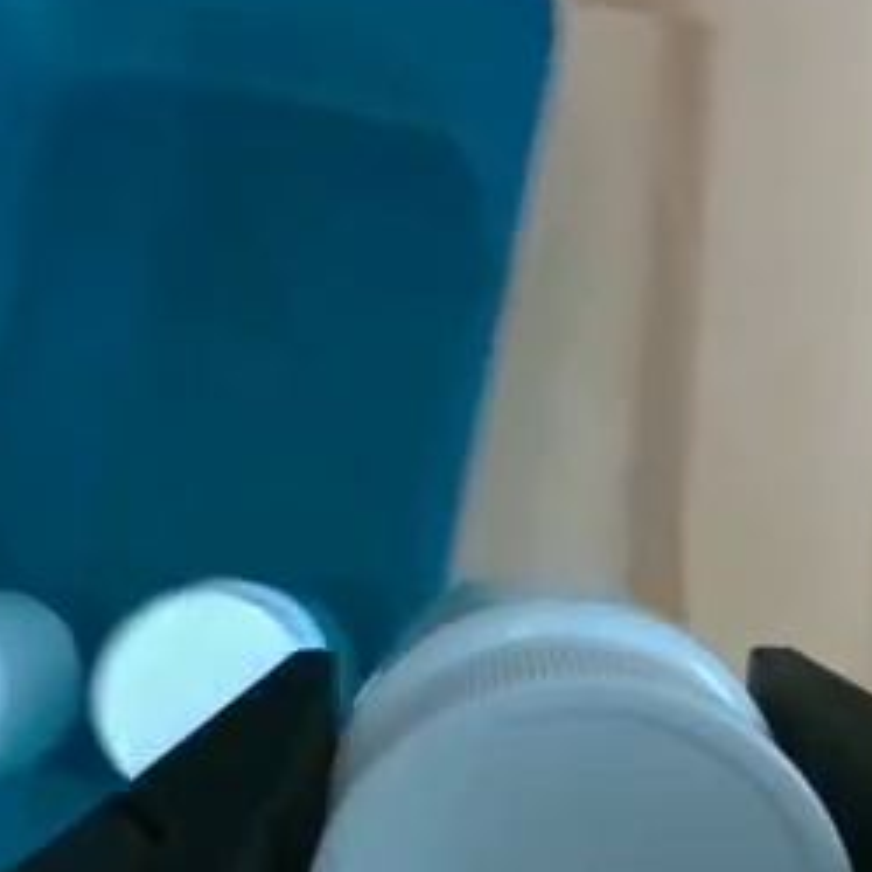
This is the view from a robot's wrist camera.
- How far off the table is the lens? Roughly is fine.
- The camera is at 26 centimeters.
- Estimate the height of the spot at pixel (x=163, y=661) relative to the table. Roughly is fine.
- It's 7 centimeters up.
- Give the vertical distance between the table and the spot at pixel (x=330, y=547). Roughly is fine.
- Its height is 0 centimeters.
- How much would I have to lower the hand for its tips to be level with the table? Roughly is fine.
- I'd estimate 15 centimeters.
